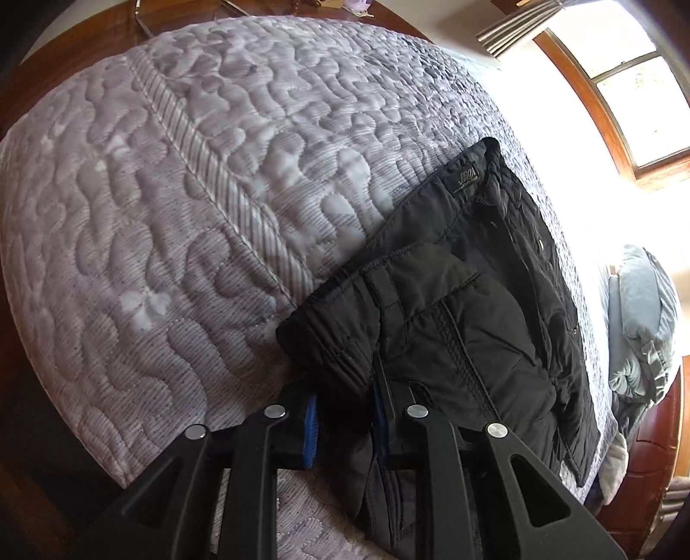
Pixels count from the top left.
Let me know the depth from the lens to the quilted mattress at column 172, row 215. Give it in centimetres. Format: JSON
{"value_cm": 9.8}
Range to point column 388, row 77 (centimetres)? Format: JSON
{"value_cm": 19.8}
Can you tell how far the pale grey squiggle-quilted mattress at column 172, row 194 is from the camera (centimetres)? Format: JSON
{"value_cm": 9.9}
